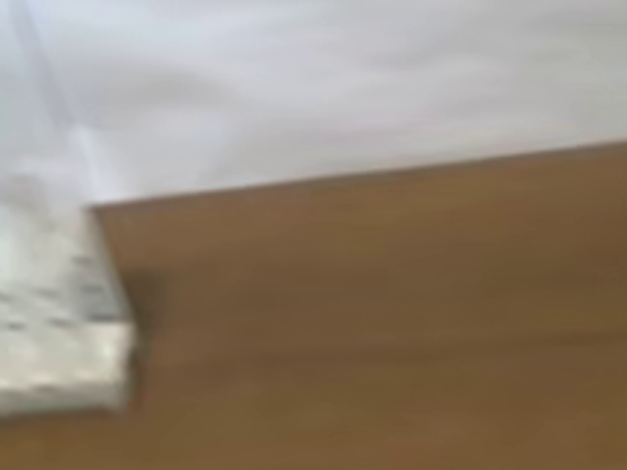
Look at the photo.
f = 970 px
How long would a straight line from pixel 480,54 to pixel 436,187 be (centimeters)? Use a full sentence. The straight-line distance between pixel 480,54 and pixel 436,187 is 8.4 cm.
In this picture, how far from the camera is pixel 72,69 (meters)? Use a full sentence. The depth of pixel 72,69 is 0.586 m.
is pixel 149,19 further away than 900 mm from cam no
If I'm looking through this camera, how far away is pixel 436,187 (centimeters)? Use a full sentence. Looking through the camera, pixel 436,187 is about 59.1 cm away.
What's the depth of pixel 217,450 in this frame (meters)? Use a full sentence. Along the camera's viewing axis, pixel 217,450 is 0.452 m out.
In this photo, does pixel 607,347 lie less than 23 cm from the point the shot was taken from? no
